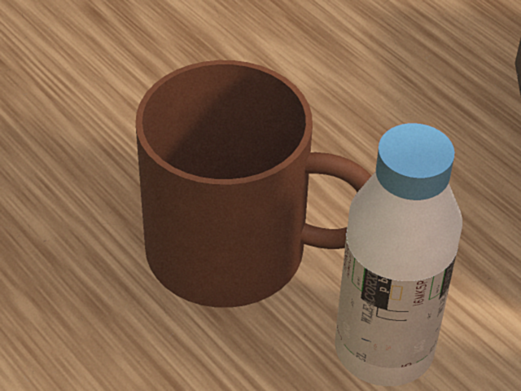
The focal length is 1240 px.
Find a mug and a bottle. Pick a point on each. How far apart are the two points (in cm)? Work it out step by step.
Mug: at (235, 217), depth ≈ 55.3 cm
Bottle: at (399, 258), depth ≈ 50.5 cm
Gap in the image plane ≈ 6.9 cm
Depth gap = 55.3 − 50.5 = 4.8 cm
Straight-line distance = √(gap in the image plane² + depth gap²) = √(6.9² + 4.8²) = 8.4 cm
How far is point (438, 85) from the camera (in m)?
0.710
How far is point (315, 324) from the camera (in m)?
0.595
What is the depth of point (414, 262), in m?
0.506
